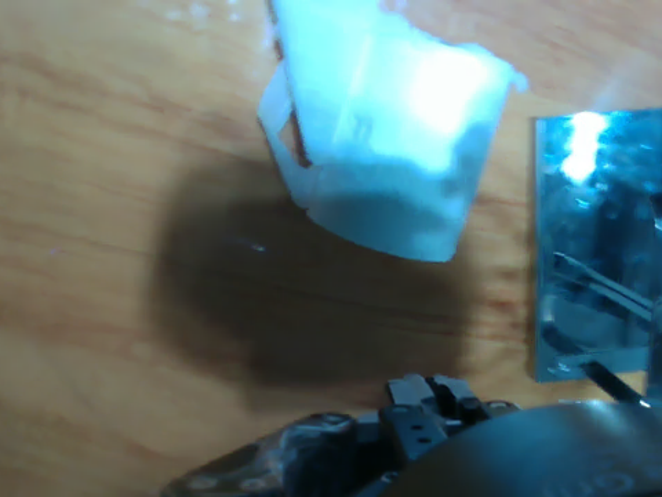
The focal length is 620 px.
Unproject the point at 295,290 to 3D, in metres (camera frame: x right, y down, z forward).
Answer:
(-0.024, 0.029, 0.427)

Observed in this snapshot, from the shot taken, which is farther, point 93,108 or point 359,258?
point 359,258

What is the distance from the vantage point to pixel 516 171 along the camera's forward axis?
0.413 m

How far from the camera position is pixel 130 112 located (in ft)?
1.276

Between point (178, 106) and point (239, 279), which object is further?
point (239, 279)

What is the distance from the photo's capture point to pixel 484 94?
1.049 feet

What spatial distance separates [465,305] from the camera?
437 millimetres

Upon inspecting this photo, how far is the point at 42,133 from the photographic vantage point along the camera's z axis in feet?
1.277

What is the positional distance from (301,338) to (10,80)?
247mm

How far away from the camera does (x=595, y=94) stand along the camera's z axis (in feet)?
1.322

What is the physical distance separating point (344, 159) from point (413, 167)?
37 mm

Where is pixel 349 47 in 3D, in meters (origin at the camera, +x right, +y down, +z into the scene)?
(0.010, -0.105, 0.327)

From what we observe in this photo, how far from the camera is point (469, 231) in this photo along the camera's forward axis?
0.422 m

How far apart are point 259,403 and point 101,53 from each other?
256 millimetres

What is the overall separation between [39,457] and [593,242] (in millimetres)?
418

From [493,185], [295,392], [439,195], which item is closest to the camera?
[439,195]

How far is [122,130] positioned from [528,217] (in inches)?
10.66

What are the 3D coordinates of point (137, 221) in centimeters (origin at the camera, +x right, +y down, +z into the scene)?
(-12.7, -1.8, 40.8)

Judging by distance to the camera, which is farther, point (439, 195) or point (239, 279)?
point (239, 279)

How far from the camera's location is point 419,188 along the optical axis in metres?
0.328

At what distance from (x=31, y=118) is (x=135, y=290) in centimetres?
12.7

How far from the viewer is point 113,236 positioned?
1.345 ft

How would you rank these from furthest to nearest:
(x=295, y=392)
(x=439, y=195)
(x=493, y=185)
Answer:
(x=295, y=392) > (x=493, y=185) > (x=439, y=195)
